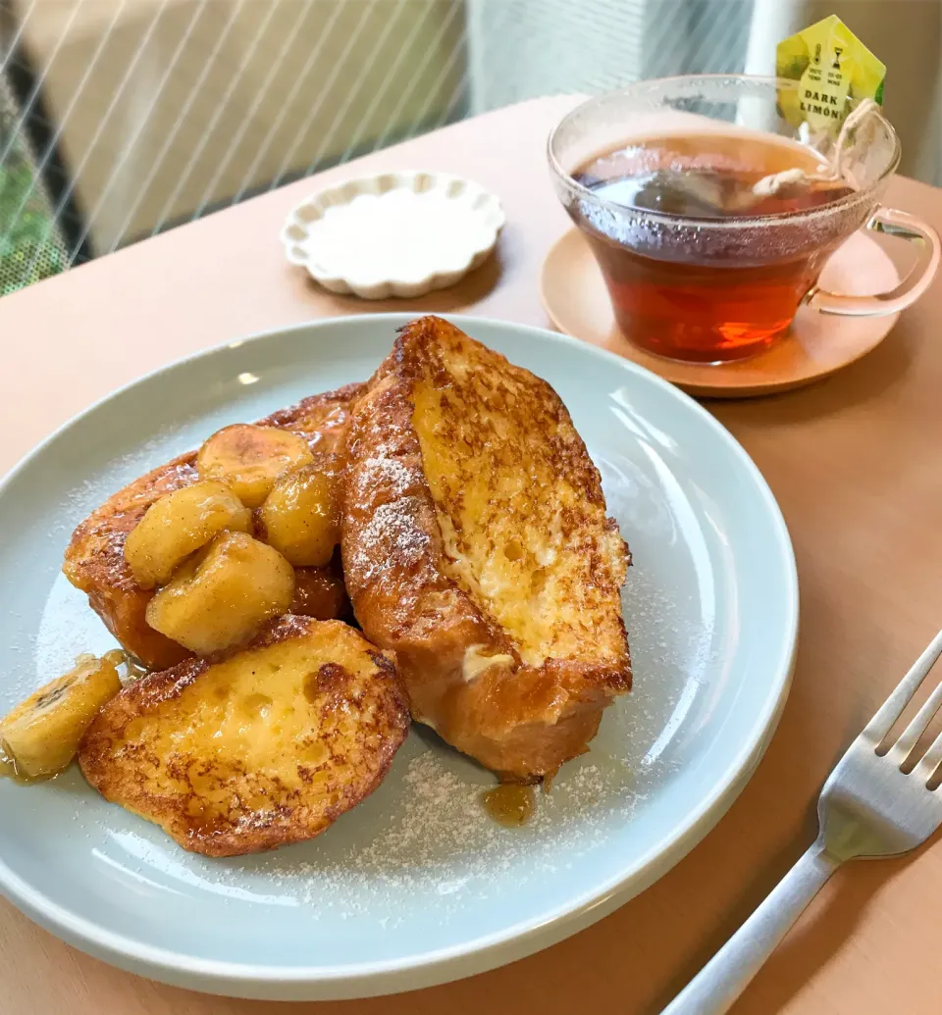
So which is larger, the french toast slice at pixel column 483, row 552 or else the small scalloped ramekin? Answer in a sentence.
When the french toast slice at pixel column 483, row 552 is compared to the small scalloped ramekin, the one with the greater longest dimension is the french toast slice.
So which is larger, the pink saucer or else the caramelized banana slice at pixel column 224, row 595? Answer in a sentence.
When the pink saucer is compared to the caramelized banana slice at pixel column 224, row 595, the one with the greater longest dimension is the pink saucer.
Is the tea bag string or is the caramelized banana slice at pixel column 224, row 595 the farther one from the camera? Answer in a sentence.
Looking at the tea bag string and the caramelized banana slice at pixel column 224, row 595, the one further back is the tea bag string.
